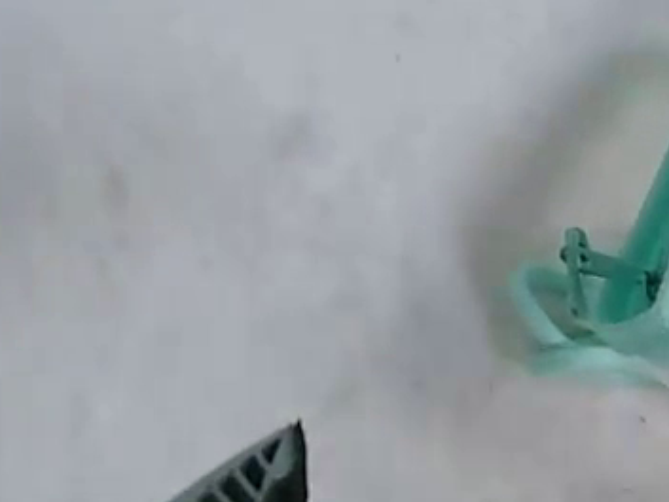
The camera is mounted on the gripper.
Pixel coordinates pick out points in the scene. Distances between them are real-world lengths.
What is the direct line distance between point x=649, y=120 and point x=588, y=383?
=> approximately 3.0 in
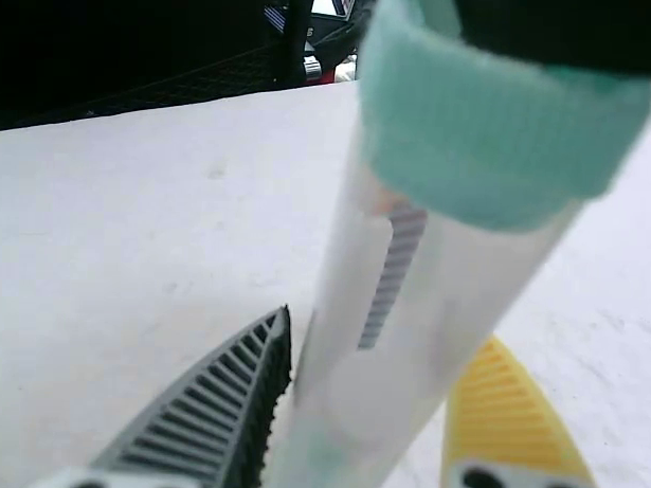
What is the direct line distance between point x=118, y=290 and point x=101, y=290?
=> approximately 0.4 in
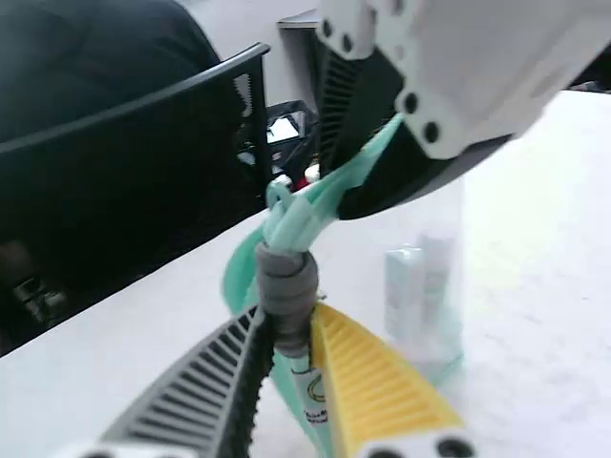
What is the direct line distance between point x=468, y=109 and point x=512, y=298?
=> approximately 11.3 in
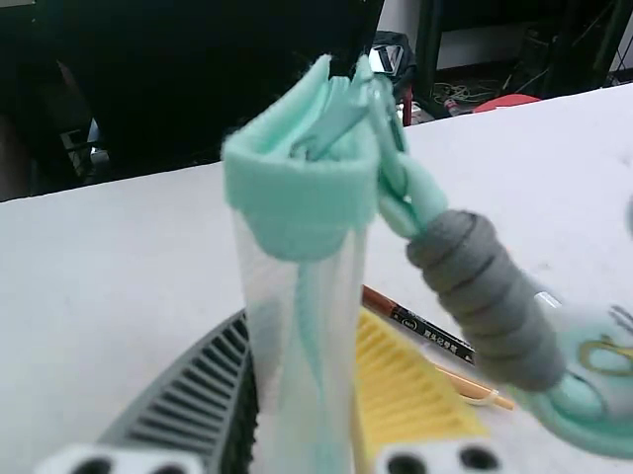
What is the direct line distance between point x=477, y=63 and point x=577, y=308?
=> approximately 82.6 in
